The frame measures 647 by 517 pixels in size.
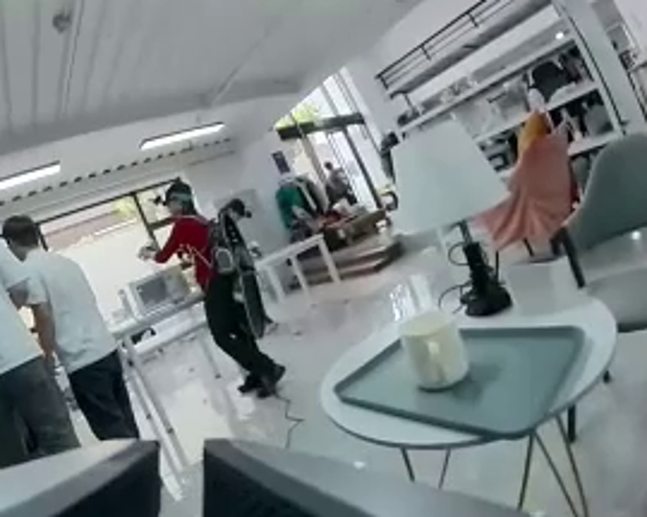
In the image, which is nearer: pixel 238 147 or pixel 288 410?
pixel 288 410

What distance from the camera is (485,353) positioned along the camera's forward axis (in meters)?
0.589

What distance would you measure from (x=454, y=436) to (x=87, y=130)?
147.67 inches

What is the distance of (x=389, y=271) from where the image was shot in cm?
451.6

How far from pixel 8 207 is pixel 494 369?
5061mm

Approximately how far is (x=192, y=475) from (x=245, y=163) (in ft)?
15.083

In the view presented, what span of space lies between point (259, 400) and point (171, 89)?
3.229 m

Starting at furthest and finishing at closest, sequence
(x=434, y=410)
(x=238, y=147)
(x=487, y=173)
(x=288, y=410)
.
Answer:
(x=238, y=147), (x=288, y=410), (x=487, y=173), (x=434, y=410)

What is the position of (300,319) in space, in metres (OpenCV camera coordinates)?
(-0.228, 0.658, 3.978)

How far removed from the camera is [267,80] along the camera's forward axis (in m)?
4.490

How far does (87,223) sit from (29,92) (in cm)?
221.2

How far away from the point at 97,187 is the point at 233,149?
2.119 metres

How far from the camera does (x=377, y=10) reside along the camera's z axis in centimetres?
395.0

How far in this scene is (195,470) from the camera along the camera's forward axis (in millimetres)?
1663

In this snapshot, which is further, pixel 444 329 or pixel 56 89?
pixel 56 89

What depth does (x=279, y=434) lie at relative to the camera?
184.8cm

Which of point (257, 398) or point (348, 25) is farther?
point (348, 25)

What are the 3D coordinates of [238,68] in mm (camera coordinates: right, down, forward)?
(-812, -2112, 3707)

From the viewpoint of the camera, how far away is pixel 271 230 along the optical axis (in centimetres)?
547.4

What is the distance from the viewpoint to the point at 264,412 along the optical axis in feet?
7.025

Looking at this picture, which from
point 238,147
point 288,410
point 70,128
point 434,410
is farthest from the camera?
point 238,147

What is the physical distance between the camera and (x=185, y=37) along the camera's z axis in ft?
8.955

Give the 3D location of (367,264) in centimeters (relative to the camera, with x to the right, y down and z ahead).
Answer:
(56.8, 7.6, 489.8)
